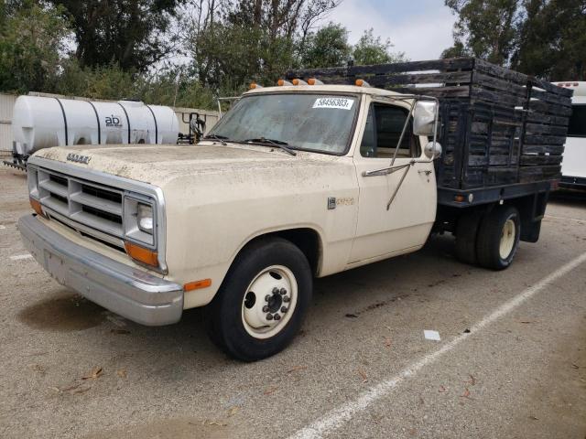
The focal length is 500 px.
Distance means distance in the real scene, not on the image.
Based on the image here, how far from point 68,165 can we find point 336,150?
2.04 metres

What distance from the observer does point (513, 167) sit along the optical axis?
6.05m

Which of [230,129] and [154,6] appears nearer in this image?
[230,129]

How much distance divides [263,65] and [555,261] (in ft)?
59.5

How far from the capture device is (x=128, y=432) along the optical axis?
9.05ft

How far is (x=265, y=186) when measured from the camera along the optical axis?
3311 millimetres

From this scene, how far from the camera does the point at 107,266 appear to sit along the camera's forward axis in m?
3.06

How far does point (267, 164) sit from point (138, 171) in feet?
3.09

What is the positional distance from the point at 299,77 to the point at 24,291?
4.45 metres

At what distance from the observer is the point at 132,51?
27141 mm

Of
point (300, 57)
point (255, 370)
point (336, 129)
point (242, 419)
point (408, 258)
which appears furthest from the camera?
point (300, 57)

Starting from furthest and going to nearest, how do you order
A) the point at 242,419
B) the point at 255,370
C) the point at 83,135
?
the point at 83,135 > the point at 255,370 > the point at 242,419

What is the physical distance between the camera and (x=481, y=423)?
3.04 metres

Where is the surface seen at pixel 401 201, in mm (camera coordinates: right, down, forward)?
(983, -162, 4488)

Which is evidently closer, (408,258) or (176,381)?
(176,381)

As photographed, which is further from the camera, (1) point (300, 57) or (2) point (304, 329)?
(1) point (300, 57)

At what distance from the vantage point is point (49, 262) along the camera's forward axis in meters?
3.47

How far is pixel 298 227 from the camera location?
140 inches

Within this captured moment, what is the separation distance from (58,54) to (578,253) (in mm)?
16106

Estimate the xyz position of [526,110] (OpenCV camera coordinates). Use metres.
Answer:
(2.87, -1.34, 6.07)

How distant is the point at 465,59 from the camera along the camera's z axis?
5141 millimetres

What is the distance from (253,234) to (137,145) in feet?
5.00

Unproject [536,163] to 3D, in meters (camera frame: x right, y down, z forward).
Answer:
(3.22, -0.75, 6.57)
